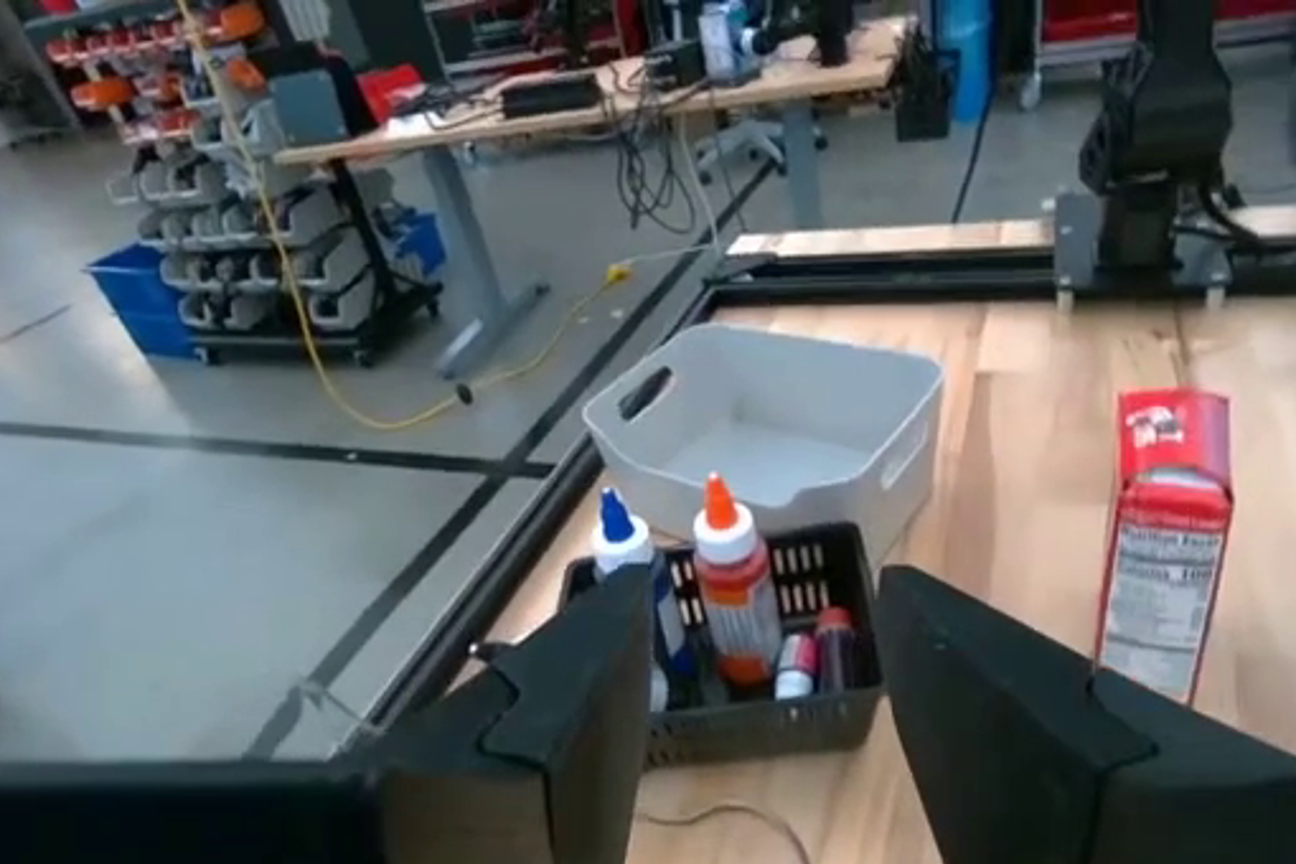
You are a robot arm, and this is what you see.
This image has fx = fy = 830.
- At what distance from the camera does the blue-capped bottle at pixel column 618, row 524 appear?
1. 374 mm
2. 1646 mm
3. 784 mm
4. 178 mm
- 1. 374 mm
- Can the hand, opened 10 mm, get around the orange-capped bottle at pixel column 730, row 550?
1. Yes
2. No
- 2. No
- What distance is the orange-capped bottle at pixel column 730, row 550 from the camera at?
1. 369 mm
2. 254 mm
3. 175 mm
- 1. 369 mm
